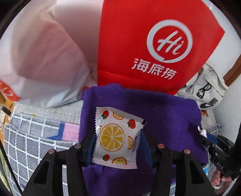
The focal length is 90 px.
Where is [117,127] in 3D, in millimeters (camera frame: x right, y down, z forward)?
(-2, 24, 98)

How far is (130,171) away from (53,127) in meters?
0.179

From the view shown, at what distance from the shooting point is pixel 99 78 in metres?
0.202

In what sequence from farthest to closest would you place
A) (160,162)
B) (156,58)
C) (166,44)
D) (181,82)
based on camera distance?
1. (181,82)
2. (156,58)
3. (166,44)
4. (160,162)

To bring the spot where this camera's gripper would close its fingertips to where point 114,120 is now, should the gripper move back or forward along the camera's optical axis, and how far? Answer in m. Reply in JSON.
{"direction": "back", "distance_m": 0.031}

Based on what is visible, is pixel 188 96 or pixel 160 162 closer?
pixel 160 162

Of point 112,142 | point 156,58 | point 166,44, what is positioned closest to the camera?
point 112,142

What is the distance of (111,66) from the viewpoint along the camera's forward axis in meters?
0.169

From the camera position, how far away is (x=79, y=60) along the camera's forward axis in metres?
0.143

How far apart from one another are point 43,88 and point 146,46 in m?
0.170

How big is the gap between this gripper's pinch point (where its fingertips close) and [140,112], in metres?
0.094

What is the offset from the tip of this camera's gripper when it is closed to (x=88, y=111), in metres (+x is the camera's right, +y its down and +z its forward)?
(-0.054, -0.023, 0.025)

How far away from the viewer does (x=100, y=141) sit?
0.089 m

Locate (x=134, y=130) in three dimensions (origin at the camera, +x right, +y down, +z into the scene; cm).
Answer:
(1.8, 3.0, 10.3)

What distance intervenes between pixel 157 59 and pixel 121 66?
0.069 metres

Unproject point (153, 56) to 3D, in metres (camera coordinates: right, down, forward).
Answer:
(0.059, -0.083, 0.136)

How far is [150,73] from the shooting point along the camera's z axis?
0.569ft

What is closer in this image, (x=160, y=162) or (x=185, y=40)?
(x=160, y=162)

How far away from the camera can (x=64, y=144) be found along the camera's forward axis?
146 mm

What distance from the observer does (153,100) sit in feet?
0.702

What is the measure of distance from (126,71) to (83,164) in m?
0.169

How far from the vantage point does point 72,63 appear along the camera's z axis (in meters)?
0.128

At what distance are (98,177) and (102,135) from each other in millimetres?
98

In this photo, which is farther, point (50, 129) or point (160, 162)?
point (50, 129)

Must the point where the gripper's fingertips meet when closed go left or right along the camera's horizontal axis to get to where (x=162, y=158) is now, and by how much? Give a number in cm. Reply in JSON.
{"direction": "right", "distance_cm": 3.4}

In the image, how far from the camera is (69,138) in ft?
0.506

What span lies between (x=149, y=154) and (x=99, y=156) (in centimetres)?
5.0
